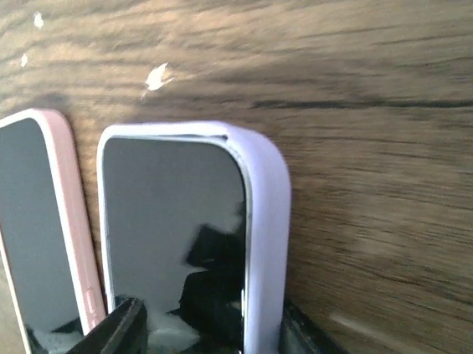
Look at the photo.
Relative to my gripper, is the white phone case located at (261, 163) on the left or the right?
right
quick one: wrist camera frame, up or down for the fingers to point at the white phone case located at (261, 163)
up
